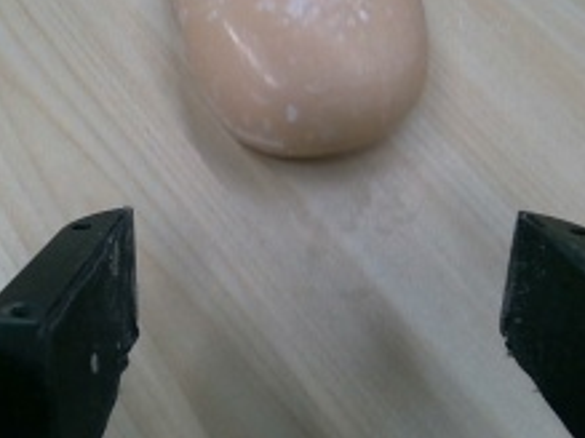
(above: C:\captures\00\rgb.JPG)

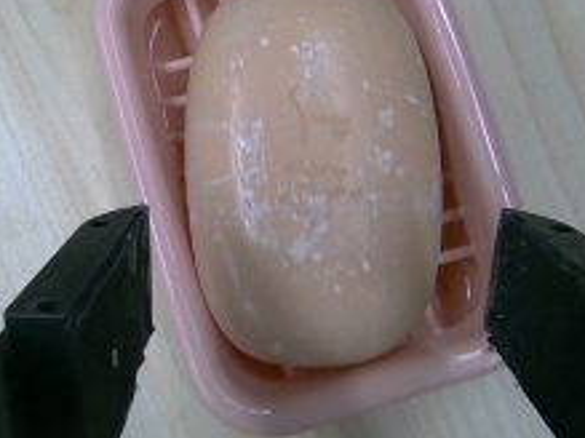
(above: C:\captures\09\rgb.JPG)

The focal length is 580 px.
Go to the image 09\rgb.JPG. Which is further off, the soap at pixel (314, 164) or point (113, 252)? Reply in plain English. That would be the soap at pixel (314, 164).
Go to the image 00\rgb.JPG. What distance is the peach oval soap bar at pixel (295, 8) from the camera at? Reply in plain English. Depth: 123 mm.
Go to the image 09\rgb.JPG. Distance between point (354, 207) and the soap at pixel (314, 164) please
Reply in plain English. Approximately 12 mm.
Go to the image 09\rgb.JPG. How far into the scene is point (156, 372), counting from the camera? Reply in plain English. I'd estimate 162 mm.
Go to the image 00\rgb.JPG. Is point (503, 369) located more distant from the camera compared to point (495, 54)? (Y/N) N.
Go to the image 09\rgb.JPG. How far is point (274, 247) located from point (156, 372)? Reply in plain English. ~64 mm
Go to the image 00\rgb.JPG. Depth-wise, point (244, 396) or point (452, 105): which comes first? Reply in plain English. The nearer one is point (244, 396).
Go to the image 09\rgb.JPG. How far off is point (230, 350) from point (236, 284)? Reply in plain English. 19 mm
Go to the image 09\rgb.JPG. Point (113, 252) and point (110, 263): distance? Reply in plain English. About 2 mm.
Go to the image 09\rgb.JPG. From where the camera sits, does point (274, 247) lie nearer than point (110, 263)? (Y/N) N.
